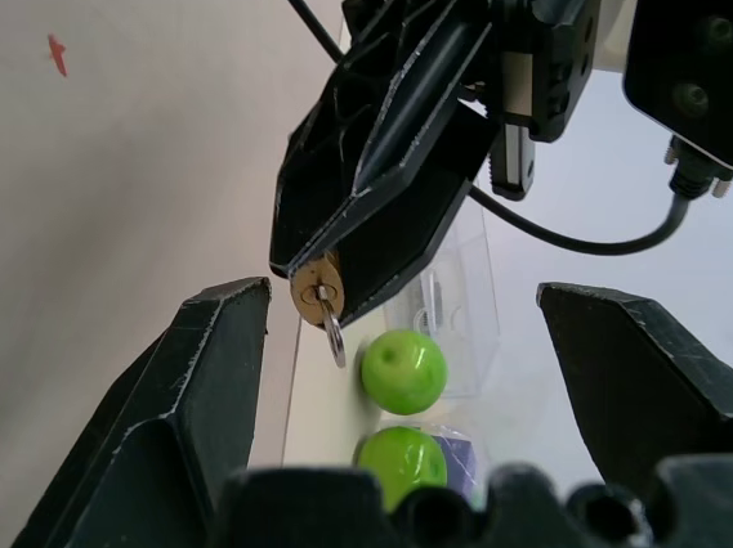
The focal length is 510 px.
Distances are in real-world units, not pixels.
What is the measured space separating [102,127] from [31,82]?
0.03 meters

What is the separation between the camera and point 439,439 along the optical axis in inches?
16.81

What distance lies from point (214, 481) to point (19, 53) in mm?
193

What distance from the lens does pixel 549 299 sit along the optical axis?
0.10 meters

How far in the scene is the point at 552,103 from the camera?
116 mm

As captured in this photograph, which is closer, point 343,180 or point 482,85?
point 343,180

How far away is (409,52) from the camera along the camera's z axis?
0.09 m

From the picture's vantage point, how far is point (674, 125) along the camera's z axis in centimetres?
12.5

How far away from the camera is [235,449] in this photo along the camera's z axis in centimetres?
7.5

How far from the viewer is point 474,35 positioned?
0.331ft

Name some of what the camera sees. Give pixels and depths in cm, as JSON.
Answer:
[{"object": "padlock", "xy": [312, 292], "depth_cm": 10.2}]

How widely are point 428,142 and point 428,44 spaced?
0.02 metres

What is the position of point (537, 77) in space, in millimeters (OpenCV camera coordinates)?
(38, -43, 111)

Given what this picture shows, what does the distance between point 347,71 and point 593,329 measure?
0.07 m

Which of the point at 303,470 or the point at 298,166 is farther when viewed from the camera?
the point at 298,166

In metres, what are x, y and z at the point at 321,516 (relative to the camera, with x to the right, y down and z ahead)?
(-0.004, 0.024, 0.050)

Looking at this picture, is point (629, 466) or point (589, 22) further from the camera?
point (589, 22)

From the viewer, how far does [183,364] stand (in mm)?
66
